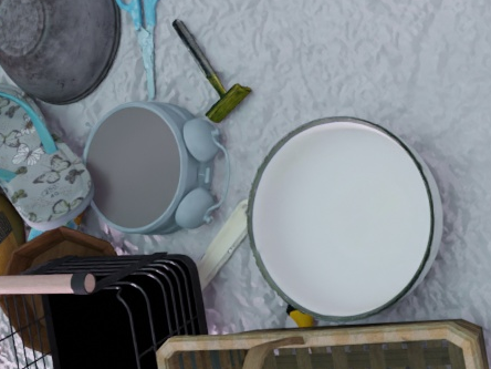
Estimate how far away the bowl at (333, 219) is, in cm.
78.1
